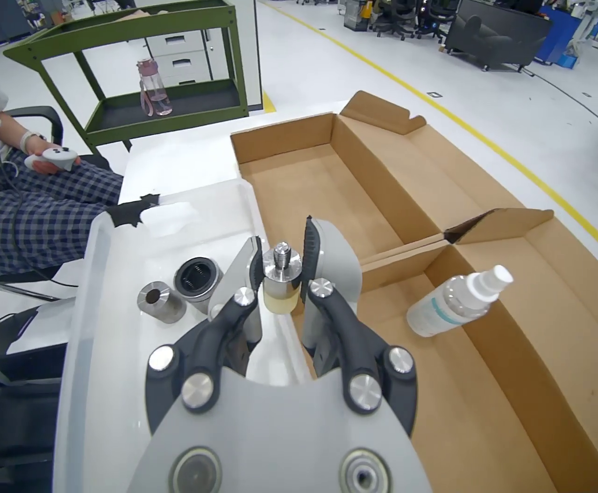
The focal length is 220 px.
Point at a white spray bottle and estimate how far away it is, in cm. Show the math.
Pixel: (455, 300)
Opposite edges: (449, 279), (471, 322)
Apparent span = √((471 - 449)² + (322 - 279)²) = 48 px
Real span ≈ 4.1 cm
Distance from the camera = focal length × real span / apparent span = 220 × 4.1 / 48 = 18.8 cm
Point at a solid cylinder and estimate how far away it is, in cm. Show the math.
Pixel: (159, 302)
Opposite edges: (141, 290), (184, 313)
Apparent span = √((184 - 141)² + (313 - 290)²) = 49 px
Real span ≈ 5.9 cm
Distance from the camera = focal length × real span / apparent span = 220 × 5.9 / 49 = 26.5 cm
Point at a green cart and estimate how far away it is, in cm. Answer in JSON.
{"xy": [168, 30], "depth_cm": 65.2}
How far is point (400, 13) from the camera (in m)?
3.272
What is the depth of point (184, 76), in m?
1.599
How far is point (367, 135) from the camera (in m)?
0.409
